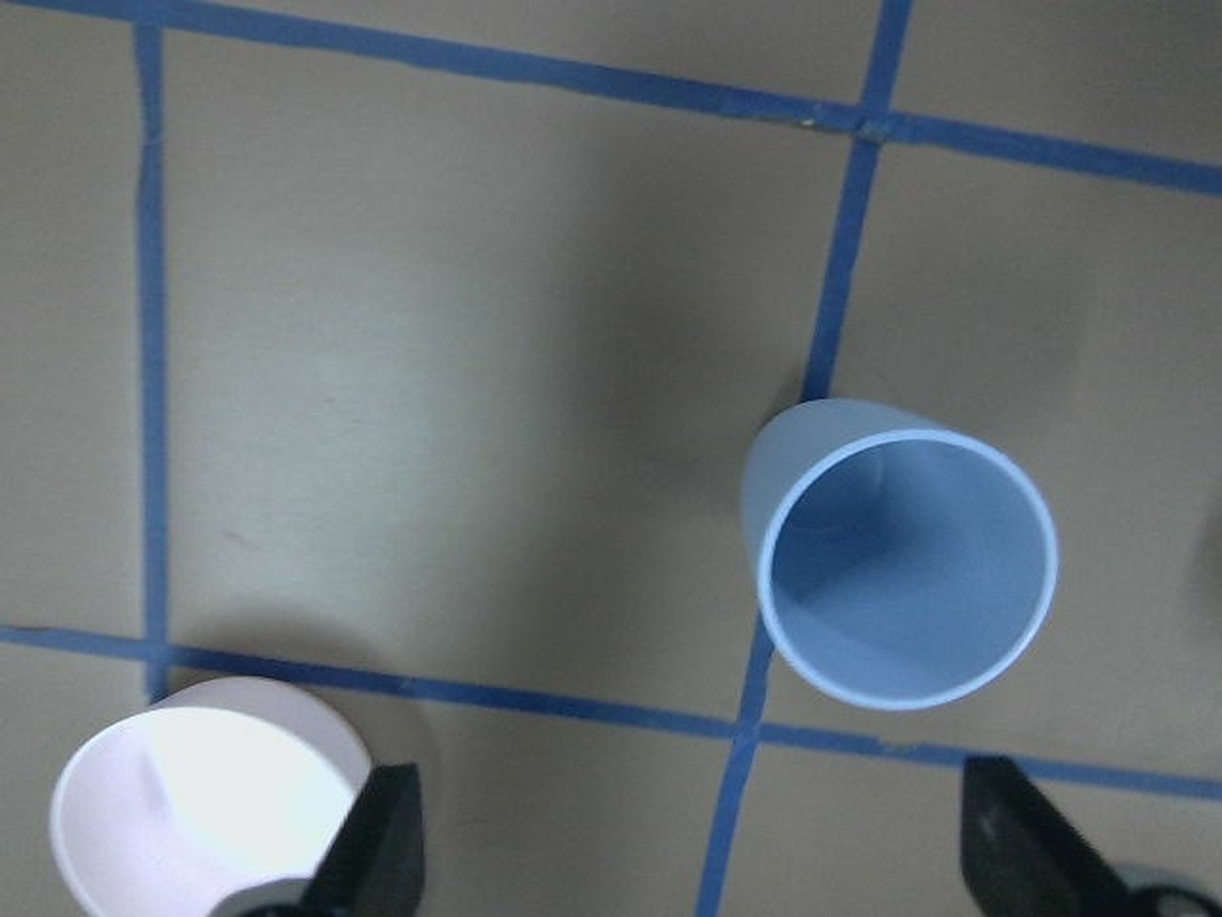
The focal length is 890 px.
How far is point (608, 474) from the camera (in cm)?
33.4
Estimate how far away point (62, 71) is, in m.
0.30
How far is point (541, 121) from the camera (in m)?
0.30
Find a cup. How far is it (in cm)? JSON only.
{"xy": [902, 543], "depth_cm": 30.3}
